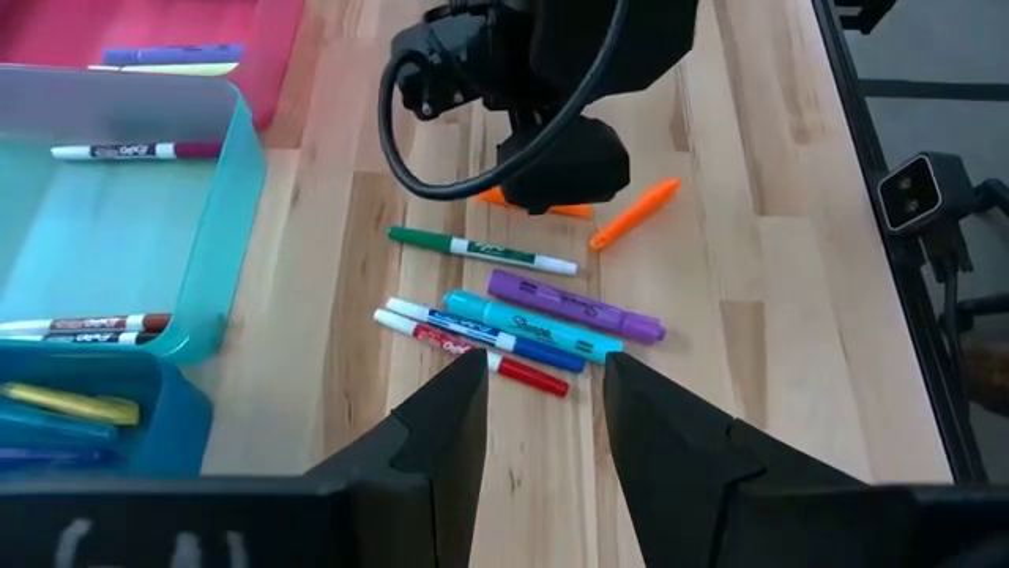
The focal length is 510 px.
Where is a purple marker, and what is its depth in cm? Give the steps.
Position in the image: (533, 294)
Edges: (491, 281), (664, 335)
Span in pixels = √((664 − 491)² + (335 − 281)²) = 181 px
Real span ≈ 12.0 cm
Distance from the camera = focal length × real span / span in pixels = 510 × 12.0 / 181 = 33.8 cm
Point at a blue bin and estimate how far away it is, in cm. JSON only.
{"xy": [160, 447], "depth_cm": 25.8}
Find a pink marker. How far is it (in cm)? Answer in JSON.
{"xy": [166, 150], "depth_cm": 37.8}
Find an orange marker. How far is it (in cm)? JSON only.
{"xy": [659, 194], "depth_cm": 38.1}
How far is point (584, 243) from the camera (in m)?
0.375
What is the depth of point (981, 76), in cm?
156.5
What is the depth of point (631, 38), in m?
0.186
